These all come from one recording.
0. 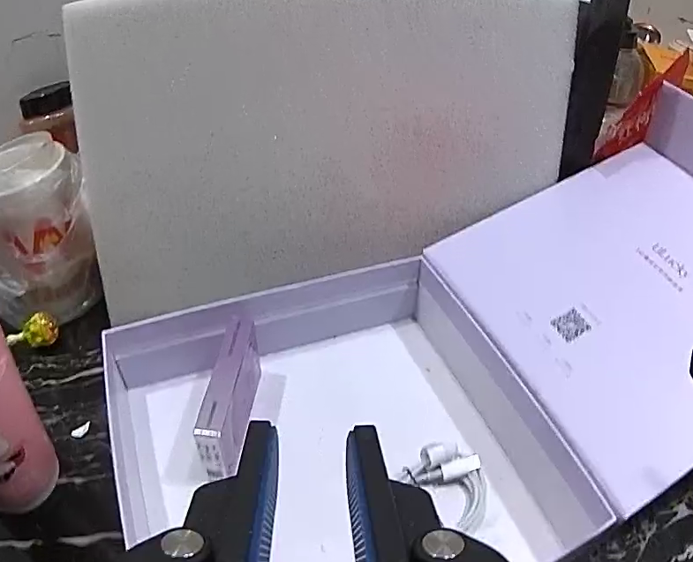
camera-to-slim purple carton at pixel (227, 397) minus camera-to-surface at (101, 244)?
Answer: -75mm
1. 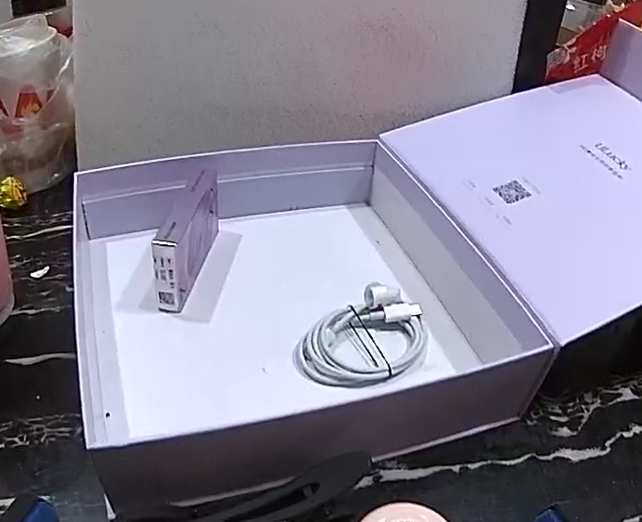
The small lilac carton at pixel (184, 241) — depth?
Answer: 314mm
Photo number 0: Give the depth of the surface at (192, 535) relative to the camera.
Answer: 77mm
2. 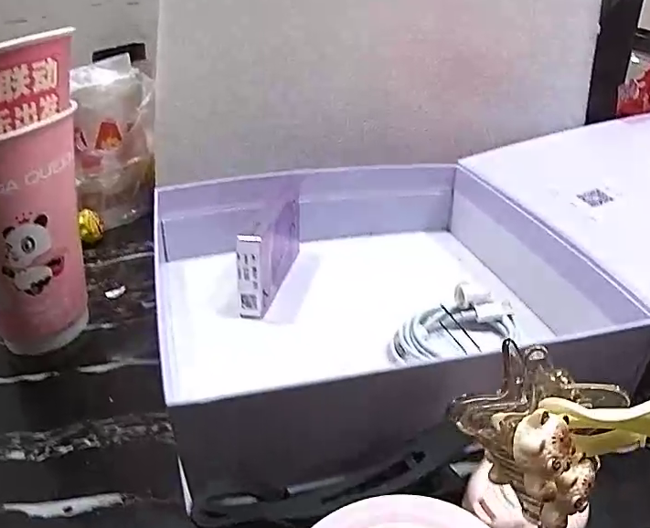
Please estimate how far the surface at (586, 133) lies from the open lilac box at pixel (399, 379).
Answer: 315mm
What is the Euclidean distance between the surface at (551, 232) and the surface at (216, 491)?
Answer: 231mm
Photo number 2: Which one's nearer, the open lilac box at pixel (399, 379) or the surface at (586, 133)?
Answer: The open lilac box at pixel (399, 379)
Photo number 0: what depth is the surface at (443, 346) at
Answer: 364mm
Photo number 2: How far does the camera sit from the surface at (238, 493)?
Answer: 186mm
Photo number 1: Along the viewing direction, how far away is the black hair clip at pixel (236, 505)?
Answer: 221mm
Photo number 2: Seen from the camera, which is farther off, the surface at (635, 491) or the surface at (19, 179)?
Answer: The surface at (19, 179)
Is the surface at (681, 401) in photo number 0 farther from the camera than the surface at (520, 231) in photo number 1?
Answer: Nope
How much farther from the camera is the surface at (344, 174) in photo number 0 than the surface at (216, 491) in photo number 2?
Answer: 150mm
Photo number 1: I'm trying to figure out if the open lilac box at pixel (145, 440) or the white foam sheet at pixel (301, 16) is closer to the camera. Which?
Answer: The open lilac box
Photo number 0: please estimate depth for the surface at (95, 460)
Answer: 298mm
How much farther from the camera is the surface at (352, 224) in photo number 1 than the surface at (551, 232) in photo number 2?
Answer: 111mm
